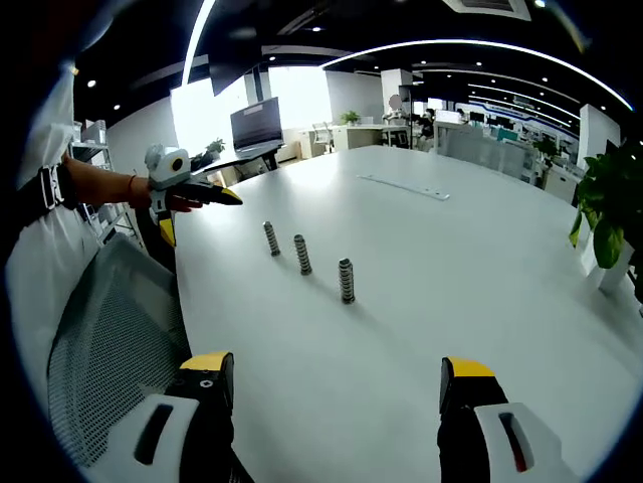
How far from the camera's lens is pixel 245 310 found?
251 mm

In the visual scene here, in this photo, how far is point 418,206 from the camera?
432 mm

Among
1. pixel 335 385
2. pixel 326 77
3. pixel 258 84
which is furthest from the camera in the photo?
pixel 326 77

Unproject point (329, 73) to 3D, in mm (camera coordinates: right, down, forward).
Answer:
(-46, -4475, 3771)

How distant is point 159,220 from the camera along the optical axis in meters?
0.240

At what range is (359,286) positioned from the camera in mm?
266

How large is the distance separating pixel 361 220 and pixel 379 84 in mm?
6553

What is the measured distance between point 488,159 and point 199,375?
120.2cm

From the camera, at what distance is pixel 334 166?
2.562 feet

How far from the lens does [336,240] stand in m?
0.356

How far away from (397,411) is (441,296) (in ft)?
0.486

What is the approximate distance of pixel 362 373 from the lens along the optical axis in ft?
0.574

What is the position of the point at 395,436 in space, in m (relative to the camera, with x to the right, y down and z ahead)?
(0.052, 0.144, 0.122)

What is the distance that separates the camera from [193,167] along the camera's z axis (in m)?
2.041

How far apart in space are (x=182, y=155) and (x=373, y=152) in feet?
3.098

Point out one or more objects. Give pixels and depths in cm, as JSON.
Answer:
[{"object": "monitor", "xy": [257, 123], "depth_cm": 86.2}]

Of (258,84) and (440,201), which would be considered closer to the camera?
(440,201)

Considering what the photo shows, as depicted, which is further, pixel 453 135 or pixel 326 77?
pixel 326 77
